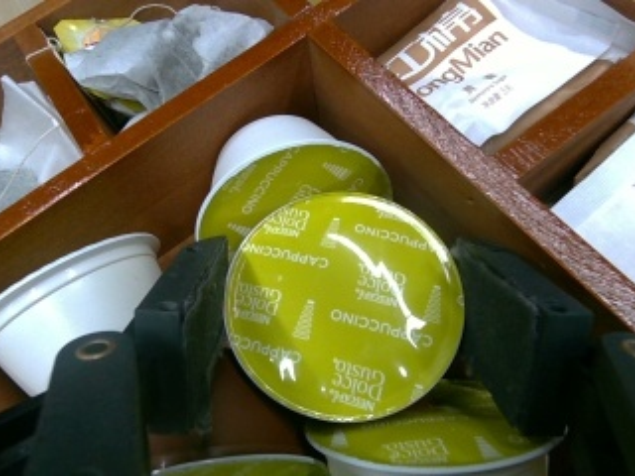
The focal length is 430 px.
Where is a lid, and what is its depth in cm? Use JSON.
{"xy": [344, 312], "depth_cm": 8.1}
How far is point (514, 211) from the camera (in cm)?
8.6
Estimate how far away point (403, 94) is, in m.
0.10
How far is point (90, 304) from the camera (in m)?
0.10
